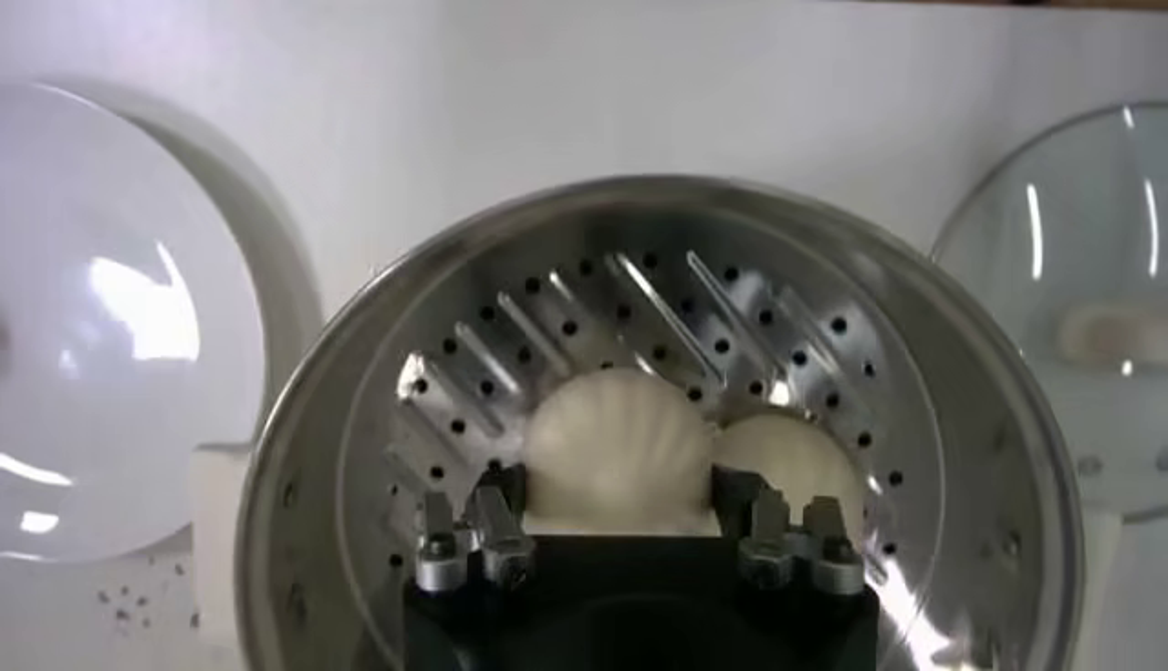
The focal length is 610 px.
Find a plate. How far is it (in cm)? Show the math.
Pixel: (132, 327)
Opposite edges: (133, 124), (133, 549)
Apparent size = 549 − 124 = 425 px
Actual size ≈ 29.1 cm
Depth = focal length × actual size ÷ apparent size = 610 × 29.1 ÷ 425 = 41.8 cm
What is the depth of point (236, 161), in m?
0.399
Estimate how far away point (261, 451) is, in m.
0.206
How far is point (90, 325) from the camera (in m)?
0.414
